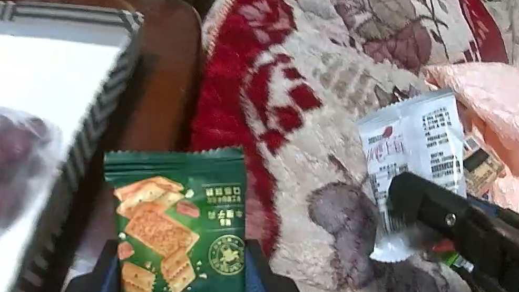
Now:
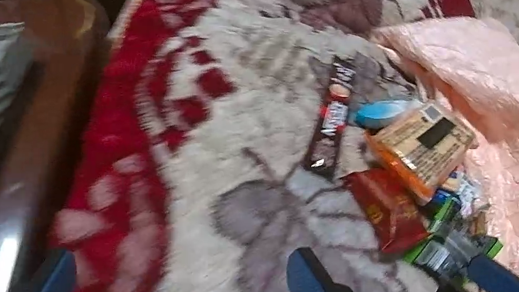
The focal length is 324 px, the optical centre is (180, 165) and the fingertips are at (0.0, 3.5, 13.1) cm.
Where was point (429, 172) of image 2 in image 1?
[469, 189]
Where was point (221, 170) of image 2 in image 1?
[313, 171]
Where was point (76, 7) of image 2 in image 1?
[176, 9]
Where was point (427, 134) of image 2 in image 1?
[467, 160]
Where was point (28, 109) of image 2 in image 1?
[138, 96]
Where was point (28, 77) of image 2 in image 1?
[137, 66]
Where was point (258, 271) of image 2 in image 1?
[347, 255]
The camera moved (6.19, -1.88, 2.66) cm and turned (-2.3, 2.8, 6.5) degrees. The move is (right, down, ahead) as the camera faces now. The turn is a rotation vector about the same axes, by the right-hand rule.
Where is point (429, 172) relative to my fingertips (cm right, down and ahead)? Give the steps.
Same point in image 1: (469, 189)
Lens distortion: too large to triangulate
Estimated depth ~ 17.0 cm
Right of the camera ~ 16.6 cm
Down from the camera ~ 0.4 cm
From the fingertips = (right, down, depth) - fingertips = (16.6, 0.4, 17.0) - (0.0, 3.5, 13.1) = (16.6, -3.1, 3.9) cm
Would the fingertips close on that exact spot? no
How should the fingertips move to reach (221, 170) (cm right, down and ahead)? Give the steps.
Same point in image 1: (313, 171)
Lens distortion: too large to triangulate
Estimated depth ~ 20.7 cm
Right of the camera = (x - centre x) * depth / focal length = (221 - 180) * 20.7 / 324 = 2.6 cm
Down from the camera = (y - centre y) * depth / focal length = (170 - 165) * 20.7 / 324 = 0.3 cm
From the fingertips = (right, down, depth) - fingertips = (2.6, 0.3, 20.7) - (0.0, 3.5, 13.1) = (2.6, -3.2, 7.6) cm
Would the fingertips close on that exact spot? no
